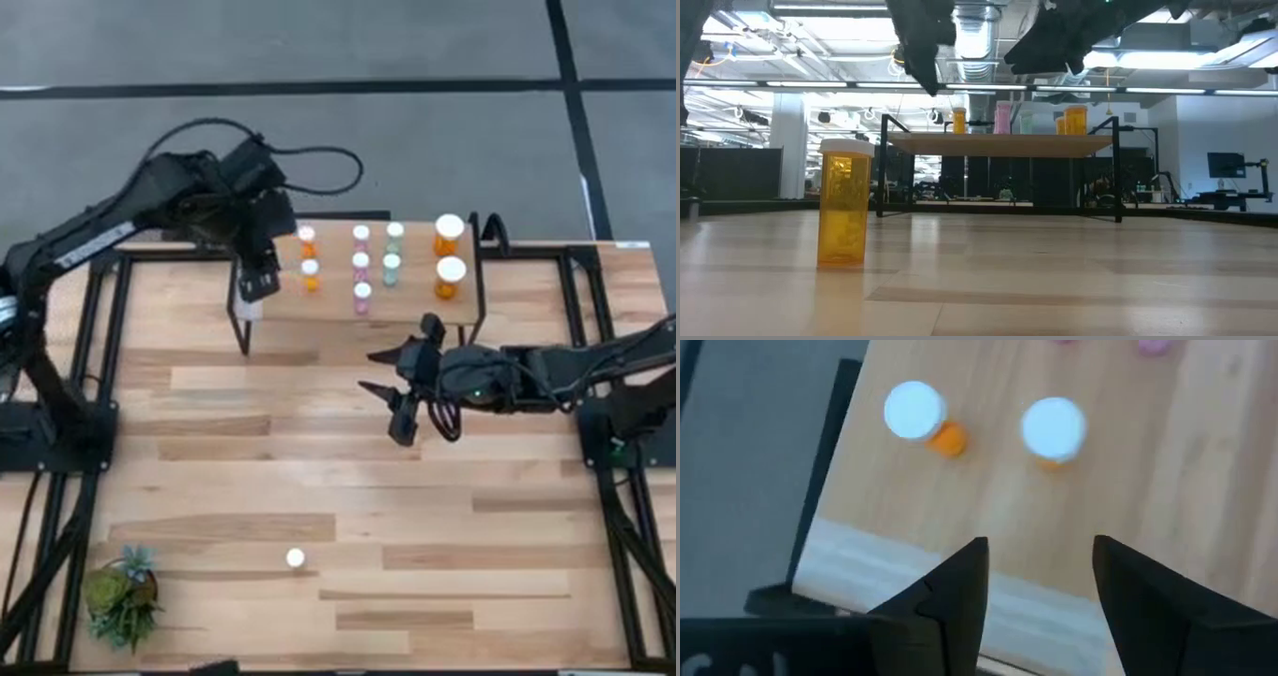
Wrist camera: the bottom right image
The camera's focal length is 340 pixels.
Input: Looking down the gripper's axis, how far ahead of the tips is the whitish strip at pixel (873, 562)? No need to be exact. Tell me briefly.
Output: It's 82 millimeters.
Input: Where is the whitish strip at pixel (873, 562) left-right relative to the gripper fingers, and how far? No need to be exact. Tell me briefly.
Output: 95 millimeters left, more or less.
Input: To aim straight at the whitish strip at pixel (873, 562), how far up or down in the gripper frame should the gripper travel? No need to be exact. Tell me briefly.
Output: 55 millimeters down in the tool frame.
